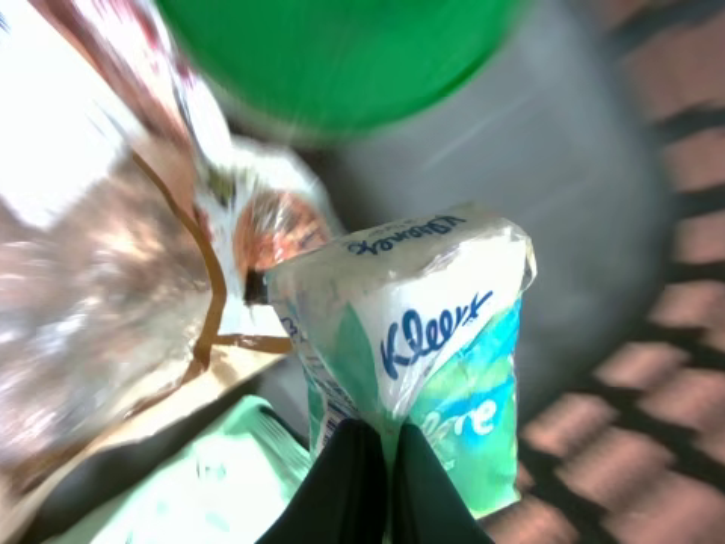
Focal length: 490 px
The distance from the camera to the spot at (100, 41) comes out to 11.1 centimetres.
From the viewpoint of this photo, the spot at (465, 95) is 15.6 centimetres away.
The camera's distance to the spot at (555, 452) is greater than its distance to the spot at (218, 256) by 2.9 centimetres.
